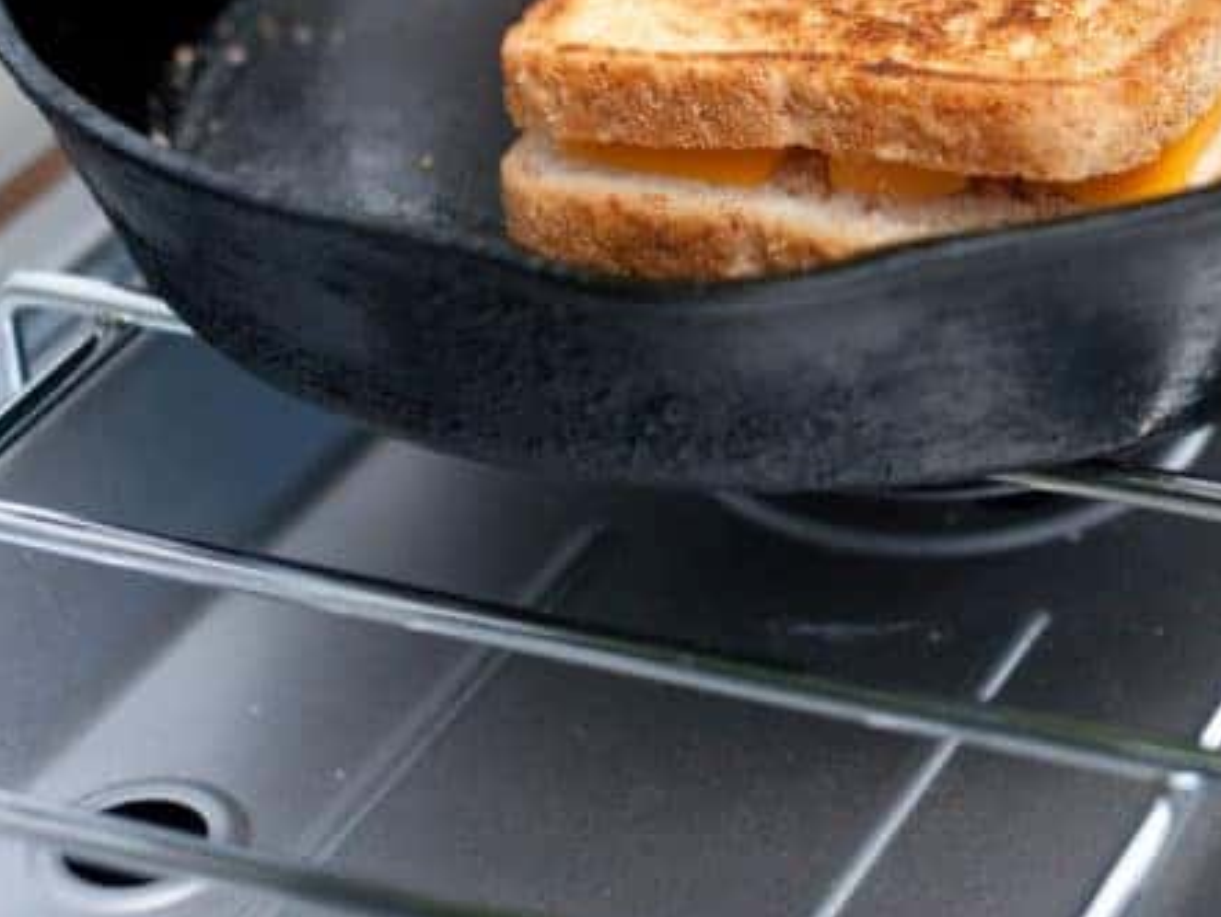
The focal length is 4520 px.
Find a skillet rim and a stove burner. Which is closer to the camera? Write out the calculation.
Skillet rim: at (821, 274), depth ≈ 56.7 cm
Stove burner: at (946, 512), depth ≈ 68.5 cm
Depths: 56.7 < 68.5
Closer: skillet rim
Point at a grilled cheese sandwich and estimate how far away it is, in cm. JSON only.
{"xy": [951, 20], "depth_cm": 68.6}
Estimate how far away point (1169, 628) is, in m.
0.66
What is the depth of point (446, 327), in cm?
58.5
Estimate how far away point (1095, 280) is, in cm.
58.2
